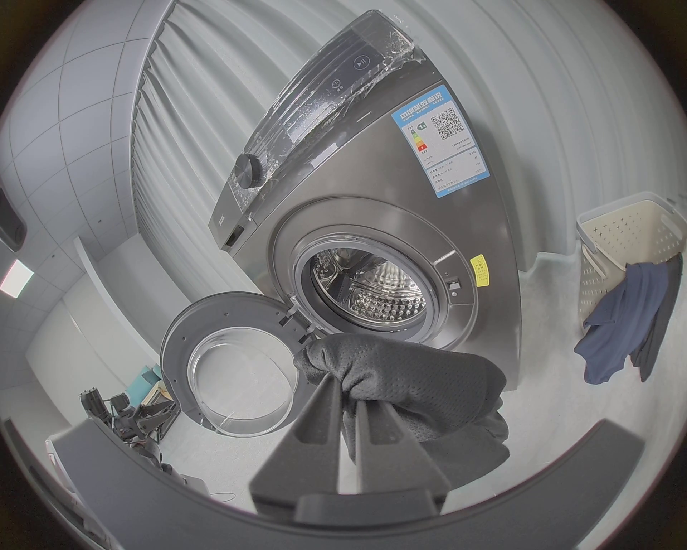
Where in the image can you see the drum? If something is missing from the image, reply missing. column 368, row 286
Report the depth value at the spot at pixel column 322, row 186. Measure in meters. The spot at pixel column 322, row 186 sits about 0.250 metres away.
